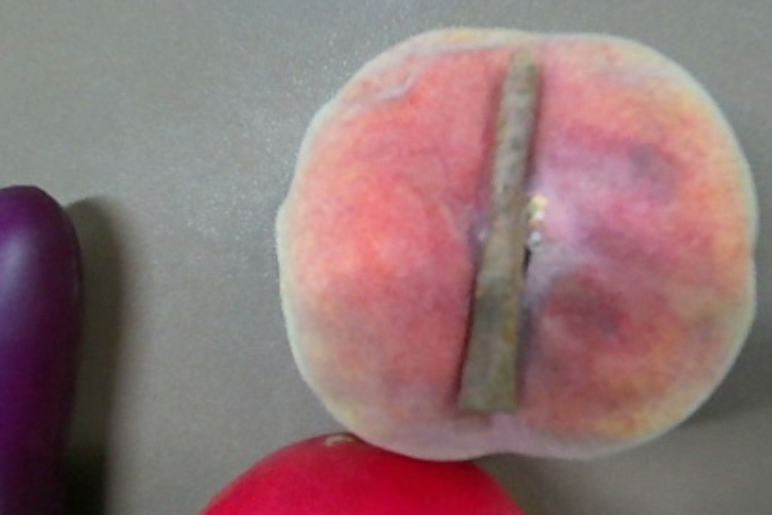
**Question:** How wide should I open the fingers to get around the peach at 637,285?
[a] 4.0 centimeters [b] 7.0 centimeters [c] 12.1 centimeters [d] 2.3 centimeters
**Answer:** b

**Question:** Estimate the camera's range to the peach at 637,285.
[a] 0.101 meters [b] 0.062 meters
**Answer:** a

